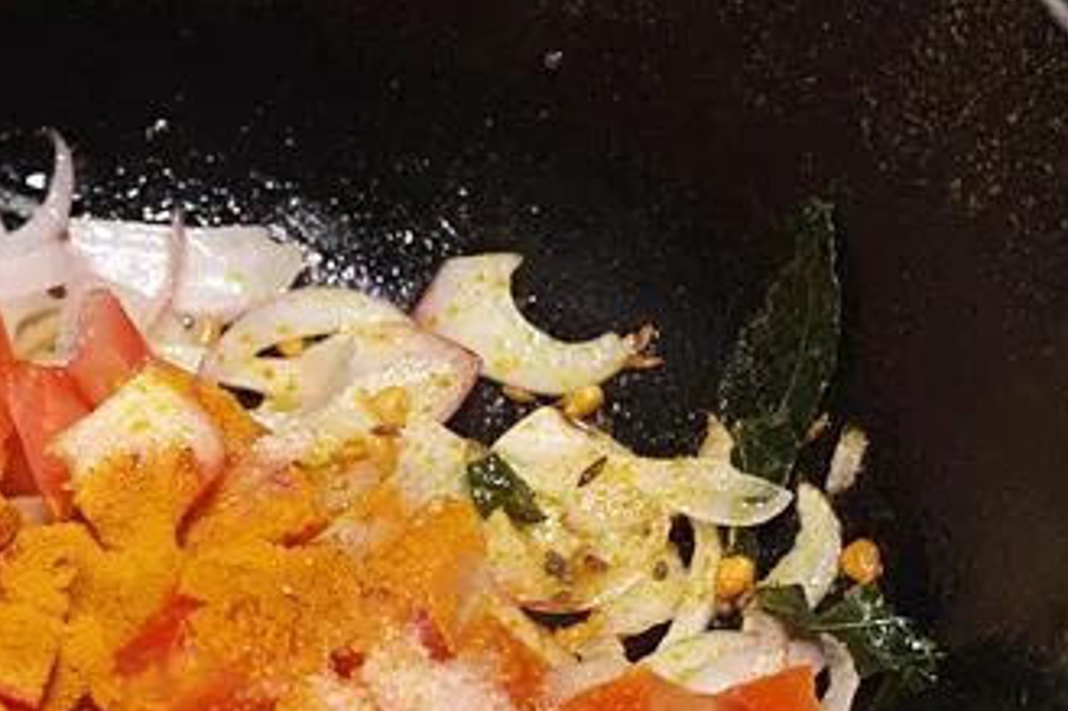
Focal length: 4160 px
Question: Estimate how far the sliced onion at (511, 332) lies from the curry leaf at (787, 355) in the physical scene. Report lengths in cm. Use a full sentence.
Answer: The segment joining the curry leaf at (787, 355) and the sliced onion at (511, 332) has a length of 3.8 centimetres.

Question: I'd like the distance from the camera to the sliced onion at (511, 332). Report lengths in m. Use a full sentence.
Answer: Along the camera's viewing axis, the sliced onion at (511, 332) is 0.526 metres out.

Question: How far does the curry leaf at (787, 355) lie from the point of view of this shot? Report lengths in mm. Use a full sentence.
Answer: In camera coordinates, the curry leaf at (787, 355) has a depth of 506 millimetres.

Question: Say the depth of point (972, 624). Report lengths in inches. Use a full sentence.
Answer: Measured from the camera, point (972, 624) is 18.7 inches away.

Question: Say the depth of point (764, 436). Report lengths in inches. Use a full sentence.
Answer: The estimated depth of point (764, 436) from the camera is 19.8 inches.

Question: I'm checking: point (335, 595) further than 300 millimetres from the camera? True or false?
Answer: true

